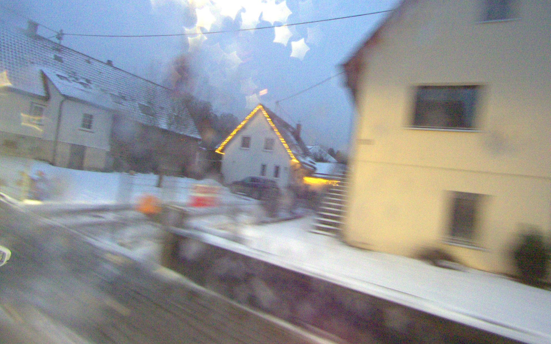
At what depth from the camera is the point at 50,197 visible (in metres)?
7.47

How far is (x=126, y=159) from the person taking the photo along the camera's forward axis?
25626mm

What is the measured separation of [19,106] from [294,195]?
20.3m

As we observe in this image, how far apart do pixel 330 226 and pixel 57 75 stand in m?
24.7

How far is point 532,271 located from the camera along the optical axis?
6.12 metres

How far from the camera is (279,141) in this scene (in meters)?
28.4

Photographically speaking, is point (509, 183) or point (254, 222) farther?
point (254, 222)

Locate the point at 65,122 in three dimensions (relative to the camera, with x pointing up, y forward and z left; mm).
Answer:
(3725, 19027, 14184)

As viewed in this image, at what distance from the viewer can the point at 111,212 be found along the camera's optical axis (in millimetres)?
7241

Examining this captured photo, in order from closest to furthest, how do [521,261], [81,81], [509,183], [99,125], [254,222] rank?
[521,261] → [509,183] → [254,222] → [99,125] → [81,81]

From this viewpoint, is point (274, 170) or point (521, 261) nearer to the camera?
point (521, 261)

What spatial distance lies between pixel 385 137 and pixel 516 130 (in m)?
2.93

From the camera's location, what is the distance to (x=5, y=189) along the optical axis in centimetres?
740

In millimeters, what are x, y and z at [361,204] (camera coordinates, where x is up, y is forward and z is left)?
(-669, 7945, -2370)

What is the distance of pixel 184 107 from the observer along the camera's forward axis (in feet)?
11.9

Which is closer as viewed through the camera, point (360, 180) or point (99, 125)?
point (360, 180)

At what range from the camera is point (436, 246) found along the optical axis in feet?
23.5

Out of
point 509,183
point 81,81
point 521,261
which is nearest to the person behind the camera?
point 521,261

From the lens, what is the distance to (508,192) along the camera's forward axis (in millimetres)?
6729

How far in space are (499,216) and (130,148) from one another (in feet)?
88.1

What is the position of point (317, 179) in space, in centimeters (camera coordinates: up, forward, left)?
(8, 3268, -470)

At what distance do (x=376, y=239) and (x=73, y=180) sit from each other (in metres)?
12.5

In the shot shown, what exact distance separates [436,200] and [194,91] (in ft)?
21.4
